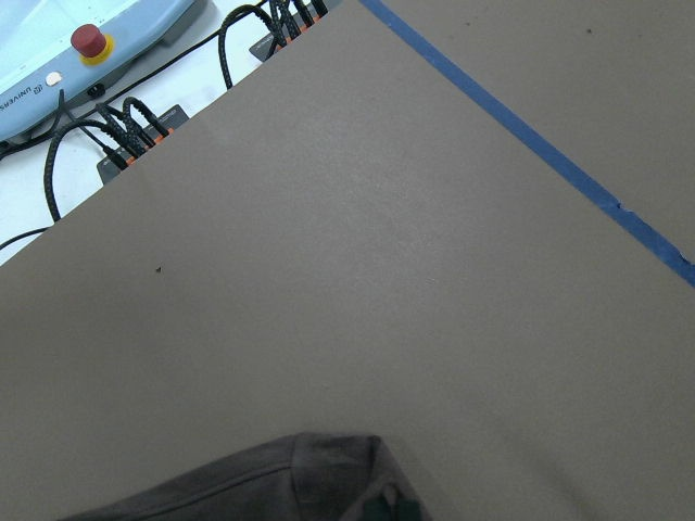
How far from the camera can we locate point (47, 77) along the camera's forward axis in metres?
0.451

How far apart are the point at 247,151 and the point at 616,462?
263 mm

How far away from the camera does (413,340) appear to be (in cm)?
25.9

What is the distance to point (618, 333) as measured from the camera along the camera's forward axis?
0.791 ft

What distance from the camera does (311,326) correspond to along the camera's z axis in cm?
27.2

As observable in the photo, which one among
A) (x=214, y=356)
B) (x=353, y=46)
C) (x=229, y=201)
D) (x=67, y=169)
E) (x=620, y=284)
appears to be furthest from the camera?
(x=67, y=169)

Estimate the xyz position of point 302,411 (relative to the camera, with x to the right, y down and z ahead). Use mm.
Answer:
(-24, 78, 256)

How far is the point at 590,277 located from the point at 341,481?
6.25 inches

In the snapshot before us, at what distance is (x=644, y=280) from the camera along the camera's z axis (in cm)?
24.7

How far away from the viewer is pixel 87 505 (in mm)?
260

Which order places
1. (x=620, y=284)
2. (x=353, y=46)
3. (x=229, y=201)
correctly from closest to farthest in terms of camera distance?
(x=620, y=284), (x=229, y=201), (x=353, y=46)

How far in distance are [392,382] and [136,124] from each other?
0.967 ft

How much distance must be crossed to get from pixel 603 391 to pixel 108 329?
268 mm

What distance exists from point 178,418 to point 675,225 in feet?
0.907

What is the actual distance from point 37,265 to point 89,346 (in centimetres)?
7.3

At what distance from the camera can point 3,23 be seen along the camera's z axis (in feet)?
1.758

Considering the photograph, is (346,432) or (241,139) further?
(241,139)

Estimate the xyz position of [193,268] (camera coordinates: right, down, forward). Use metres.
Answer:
(-0.092, 0.006, 0.299)

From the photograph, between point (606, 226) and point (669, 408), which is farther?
point (606, 226)

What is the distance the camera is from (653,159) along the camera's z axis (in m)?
0.268

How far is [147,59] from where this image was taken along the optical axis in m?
0.469

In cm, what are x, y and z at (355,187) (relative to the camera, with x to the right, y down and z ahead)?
(0.4, -4.2, 29.7)

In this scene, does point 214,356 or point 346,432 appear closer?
point 346,432
